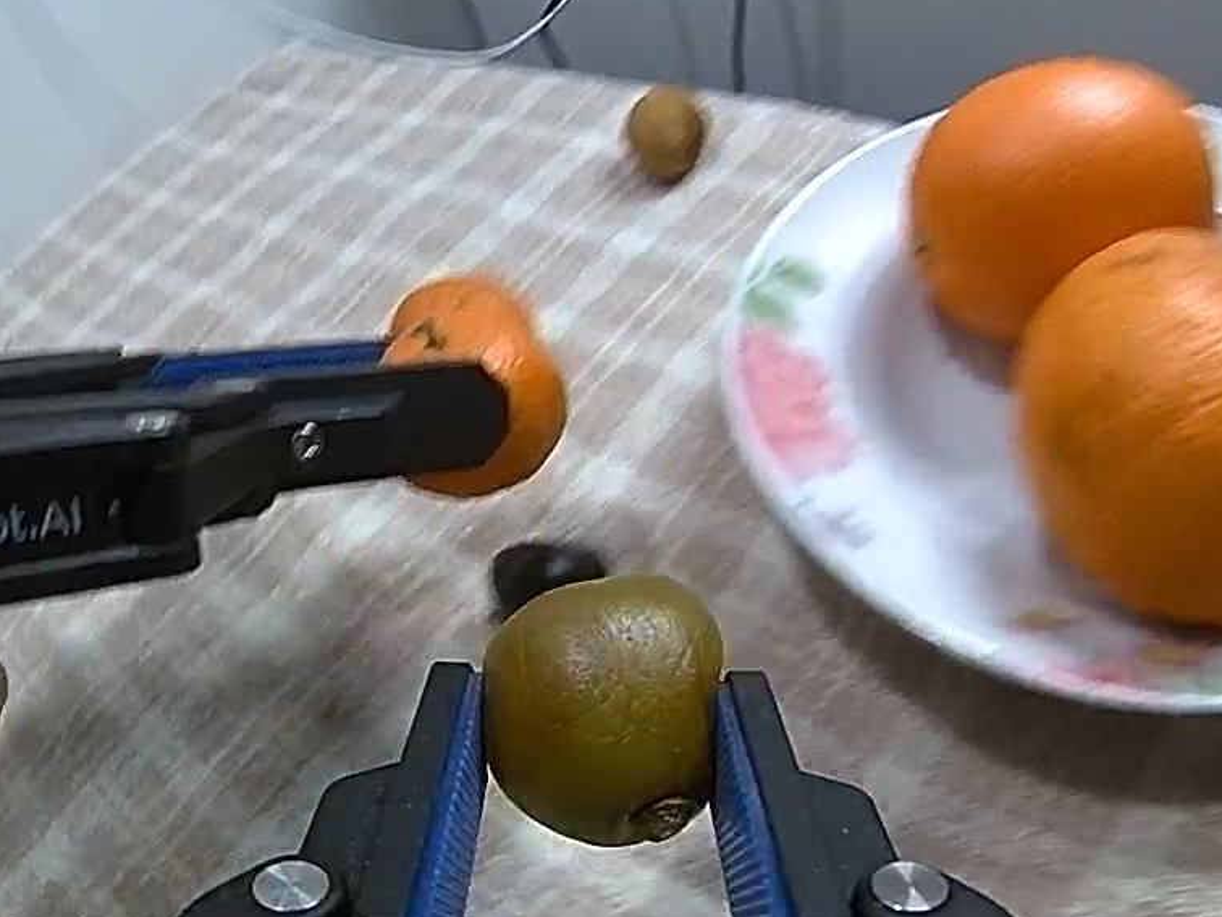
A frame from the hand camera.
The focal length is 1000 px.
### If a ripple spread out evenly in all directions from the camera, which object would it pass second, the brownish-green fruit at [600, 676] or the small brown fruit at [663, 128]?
The small brown fruit.

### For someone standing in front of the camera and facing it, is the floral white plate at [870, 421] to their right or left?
Left.

